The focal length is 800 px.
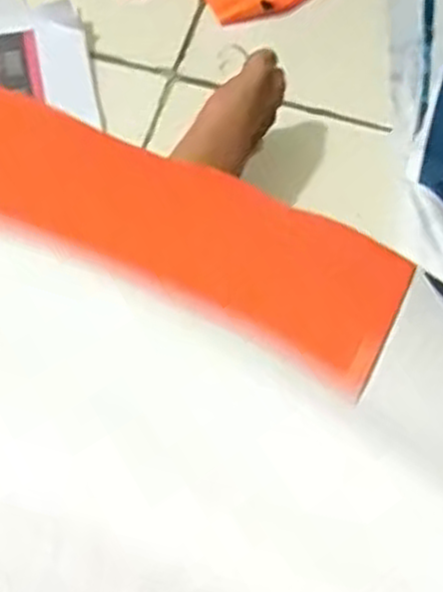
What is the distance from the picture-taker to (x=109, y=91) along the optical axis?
742 mm

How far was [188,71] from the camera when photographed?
2.476 ft

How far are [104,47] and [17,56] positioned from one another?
0.269ft

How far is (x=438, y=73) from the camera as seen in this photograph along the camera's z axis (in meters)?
0.758

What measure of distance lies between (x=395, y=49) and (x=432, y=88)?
0.059m

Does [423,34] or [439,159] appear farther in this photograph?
[423,34]

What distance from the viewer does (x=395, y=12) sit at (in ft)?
2.636

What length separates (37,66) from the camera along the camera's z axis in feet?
2.416

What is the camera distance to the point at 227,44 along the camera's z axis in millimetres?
776

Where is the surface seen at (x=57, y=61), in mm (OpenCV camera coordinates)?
(-153, -219, 737)

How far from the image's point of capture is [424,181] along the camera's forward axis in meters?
0.693

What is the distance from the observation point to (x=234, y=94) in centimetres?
62.6

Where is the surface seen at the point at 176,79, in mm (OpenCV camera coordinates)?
(-42, -201, 738)

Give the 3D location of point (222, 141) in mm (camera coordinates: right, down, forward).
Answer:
(1, -122, 630)

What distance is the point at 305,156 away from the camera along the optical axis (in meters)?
0.715

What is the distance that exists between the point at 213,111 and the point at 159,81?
13.7cm

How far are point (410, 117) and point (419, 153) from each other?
0.043m

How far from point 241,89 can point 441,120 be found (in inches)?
8.32
